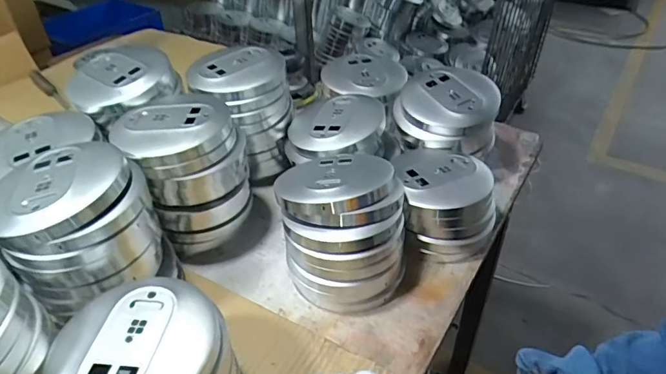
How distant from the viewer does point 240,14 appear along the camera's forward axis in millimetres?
1601

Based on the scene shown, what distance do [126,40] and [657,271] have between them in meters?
1.60

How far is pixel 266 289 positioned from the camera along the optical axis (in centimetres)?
55.9

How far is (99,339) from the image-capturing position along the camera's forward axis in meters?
0.38

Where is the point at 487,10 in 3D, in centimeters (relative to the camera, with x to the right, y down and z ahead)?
(51.9, -59.3, 158.1)

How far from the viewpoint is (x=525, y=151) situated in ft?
2.47

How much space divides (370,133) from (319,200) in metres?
0.18

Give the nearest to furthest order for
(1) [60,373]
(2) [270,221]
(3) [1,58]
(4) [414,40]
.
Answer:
(1) [60,373] < (2) [270,221] < (3) [1,58] < (4) [414,40]

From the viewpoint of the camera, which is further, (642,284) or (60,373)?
(642,284)

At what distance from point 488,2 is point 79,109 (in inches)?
55.78

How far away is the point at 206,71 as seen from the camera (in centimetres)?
63.0

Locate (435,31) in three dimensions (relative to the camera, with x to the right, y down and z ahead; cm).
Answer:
(33.2, -50.1, 152.0)

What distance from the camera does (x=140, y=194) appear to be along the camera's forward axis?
486 mm

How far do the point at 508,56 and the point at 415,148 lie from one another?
1.11m

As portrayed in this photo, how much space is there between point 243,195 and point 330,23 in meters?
0.94

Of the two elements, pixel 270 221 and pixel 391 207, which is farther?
pixel 270 221

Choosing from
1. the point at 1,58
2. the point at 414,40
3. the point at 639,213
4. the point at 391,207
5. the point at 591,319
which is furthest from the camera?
the point at 639,213

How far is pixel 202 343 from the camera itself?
0.39 metres

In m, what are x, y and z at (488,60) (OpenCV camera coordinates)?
(0.448, -0.363, 1.353)

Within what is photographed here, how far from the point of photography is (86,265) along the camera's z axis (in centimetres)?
44.2

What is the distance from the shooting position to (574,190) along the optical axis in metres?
1.66

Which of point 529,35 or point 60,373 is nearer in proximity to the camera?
point 60,373

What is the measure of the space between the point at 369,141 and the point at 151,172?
11.20 inches
